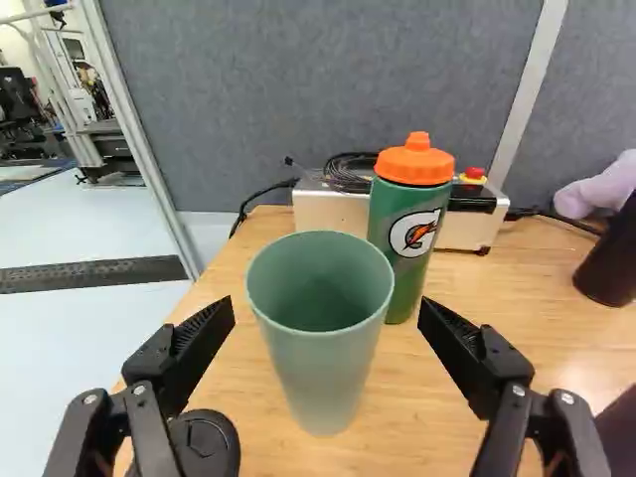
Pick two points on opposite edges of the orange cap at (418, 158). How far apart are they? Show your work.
Actual span ≈ 6.2 cm
Opposite edges: (378, 158), (452, 158)
Span in the image = 452 - 378 = 74 px
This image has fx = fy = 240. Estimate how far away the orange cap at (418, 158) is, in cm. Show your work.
Distance = focal length × actual span / span in the image = 240 × 6.2 / 74 = 20.1 cm
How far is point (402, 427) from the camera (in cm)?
21.3
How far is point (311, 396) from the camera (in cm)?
15.3
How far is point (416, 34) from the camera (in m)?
0.418
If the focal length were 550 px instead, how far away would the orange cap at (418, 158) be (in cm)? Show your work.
Distance = focal length × actual span / span in the image = 550 × 6.2 / 74 = 46.1 cm
